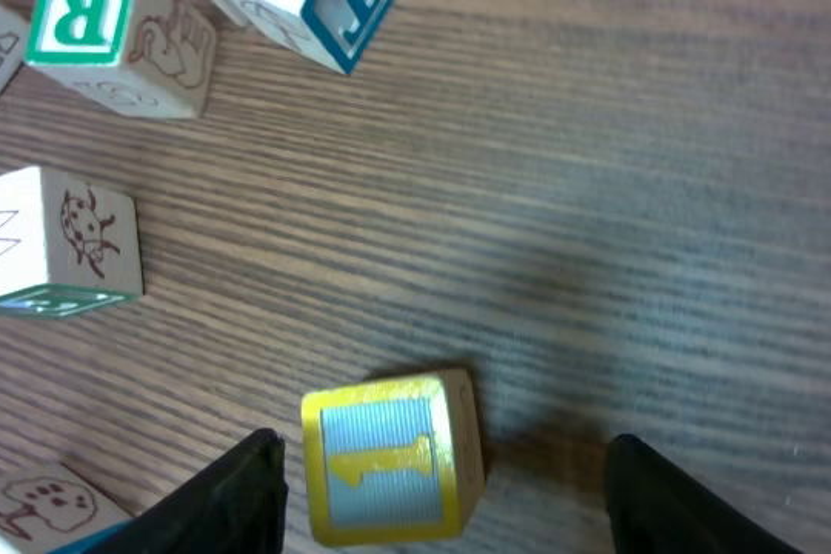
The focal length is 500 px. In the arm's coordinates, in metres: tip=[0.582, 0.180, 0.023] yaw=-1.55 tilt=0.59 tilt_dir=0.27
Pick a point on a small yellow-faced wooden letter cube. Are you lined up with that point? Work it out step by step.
Small yellow-faced wooden letter cube: at (394, 477)
Spot straight below the gripper: (456, 457)
Error right in the picture ~ -0.011 m
Error up in the picture ~ -0.004 m
Picture right, in the arm's axes = (cos(yaw), sin(yaw)) = (cos(-1.55), sin(-1.55)) = (0.021, -1.000)
Picture up, in the arm's axes = (-sin(yaw), cos(yaw)) = (1.000, 0.021)
Move = error right * picture right + error up * picture up = -0.011 * (0.021, -1.000) + (-0.004) * (1.000, 0.021) = (-0.004, 0.011) m
Goal = tip + move = (0.582, 0.180) + (-0.004, 0.011) = (0.578, 0.191) m
Length of the move = sqrt((-0.004)**2 + 0.011**2) = 0.012 m
Lined up (within 0.02 m)? 0.012 < 0.02, so yes
